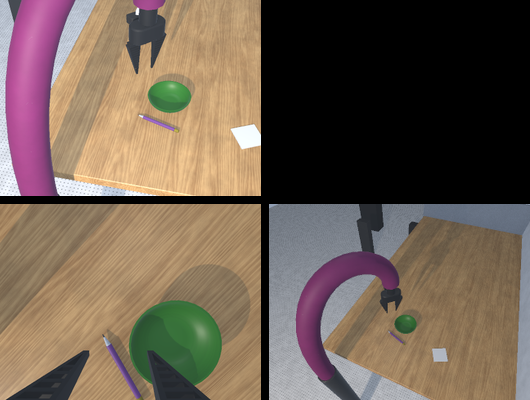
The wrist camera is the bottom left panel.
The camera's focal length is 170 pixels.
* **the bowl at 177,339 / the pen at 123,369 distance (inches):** 4
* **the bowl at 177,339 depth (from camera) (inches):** 10
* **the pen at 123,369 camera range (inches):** 11
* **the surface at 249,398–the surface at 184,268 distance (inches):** 10
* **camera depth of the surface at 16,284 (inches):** 10
